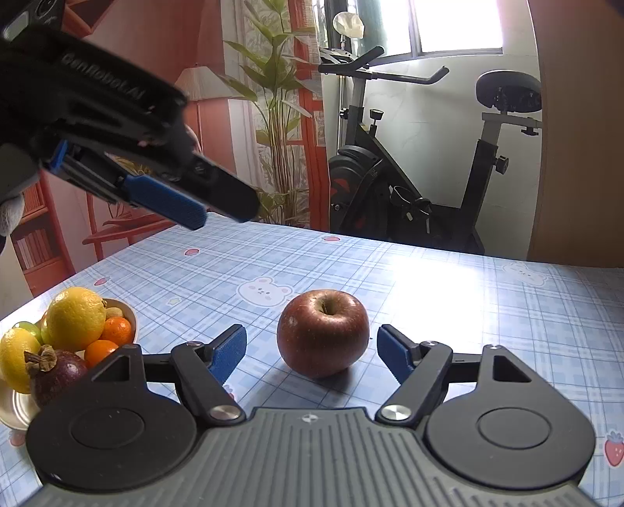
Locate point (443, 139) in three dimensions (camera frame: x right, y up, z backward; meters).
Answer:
(0.563, 0.501, -1.060)

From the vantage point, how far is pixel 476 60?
778mm

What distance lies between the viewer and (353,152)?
111.4 cm

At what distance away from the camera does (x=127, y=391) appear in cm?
5.7

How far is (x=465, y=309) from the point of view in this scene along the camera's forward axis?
0.828 feet

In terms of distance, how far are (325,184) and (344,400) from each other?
41.61 inches

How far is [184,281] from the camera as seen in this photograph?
0.357 meters

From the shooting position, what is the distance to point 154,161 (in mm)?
87

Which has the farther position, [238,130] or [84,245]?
[238,130]

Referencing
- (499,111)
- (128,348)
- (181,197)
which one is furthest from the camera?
(499,111)

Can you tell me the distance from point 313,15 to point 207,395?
1.269 m

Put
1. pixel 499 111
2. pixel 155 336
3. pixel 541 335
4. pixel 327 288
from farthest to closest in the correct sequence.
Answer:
pixel 499 111, pixel 327 288, pixel 155 336, pixel 541 335

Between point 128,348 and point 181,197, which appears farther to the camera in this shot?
point 181,197

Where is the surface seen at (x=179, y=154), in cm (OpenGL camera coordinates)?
(-4.5, 3.6, -9.1)

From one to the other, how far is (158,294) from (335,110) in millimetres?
1355

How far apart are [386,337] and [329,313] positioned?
0.278 feet

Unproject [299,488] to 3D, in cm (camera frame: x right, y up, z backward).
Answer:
(-0.2, -3.8, -3.7)

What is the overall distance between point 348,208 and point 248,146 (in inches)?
20.27

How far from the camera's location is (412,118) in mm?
1140

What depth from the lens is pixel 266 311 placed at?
0.286 metres

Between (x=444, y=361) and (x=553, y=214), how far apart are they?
0.465 m

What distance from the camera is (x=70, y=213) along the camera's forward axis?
671 millimetres

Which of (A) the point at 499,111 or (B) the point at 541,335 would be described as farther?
(A) the point at 499,111
